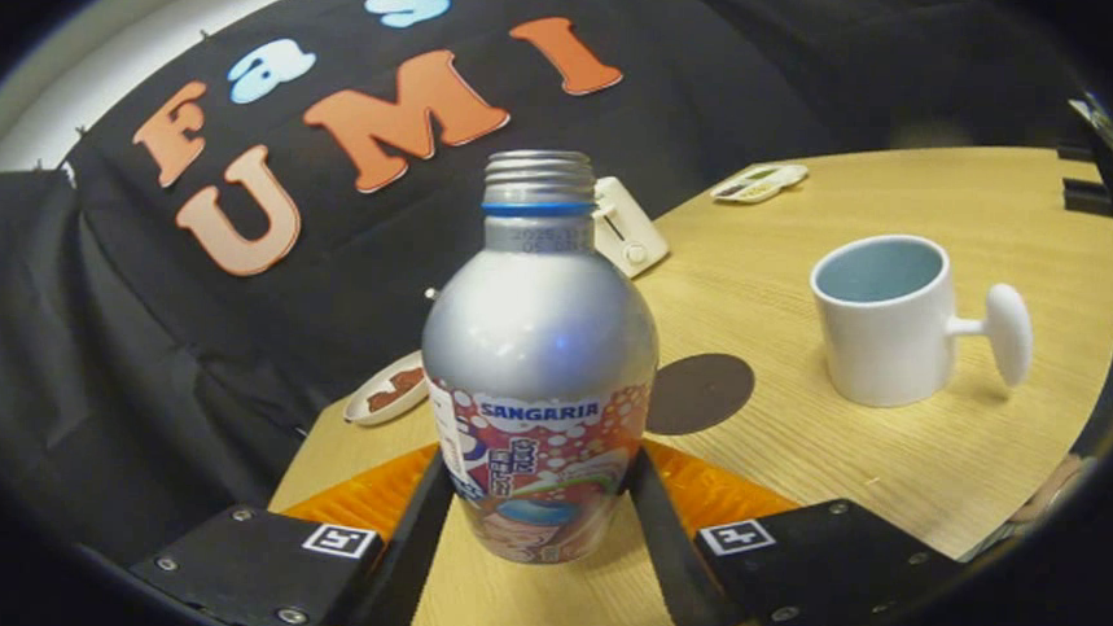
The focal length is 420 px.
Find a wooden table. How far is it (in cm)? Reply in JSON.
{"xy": [854, 464], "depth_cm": 13.9}
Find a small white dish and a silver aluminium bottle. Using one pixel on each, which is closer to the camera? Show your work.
Small white dish: at (381, 384), depth ≈ 65.5 cm
Silver aluminium bottle: at (539, 335), depth ≈ 9.3 cm
Depths: 9.3 < 65.5
Answer: silver aluminium bottle
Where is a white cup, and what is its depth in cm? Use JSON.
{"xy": [880, 324], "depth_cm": 12.9}
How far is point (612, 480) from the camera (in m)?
0.114
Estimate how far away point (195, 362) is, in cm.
71.5
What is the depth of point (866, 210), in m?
0.307
